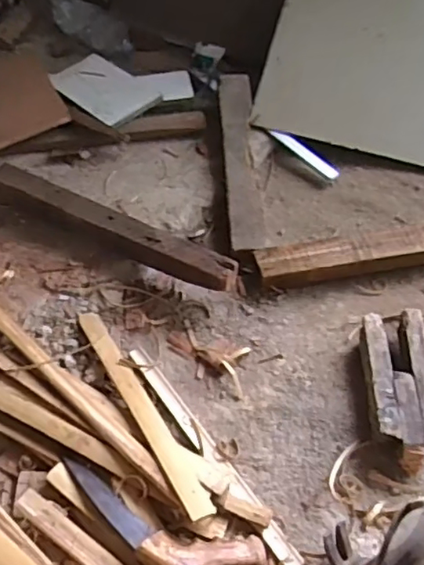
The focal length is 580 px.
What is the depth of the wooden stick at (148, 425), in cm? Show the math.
Endpoints: (85, 314), (205, 516)
Actual size ≈ 34.4 cm
Apparent size = √((205 − 85)² + (516 − 314)²) = 235 px
Depth = focal length × actual size / apparent size = 580 × 34.4 / 235 = 84.9 cm
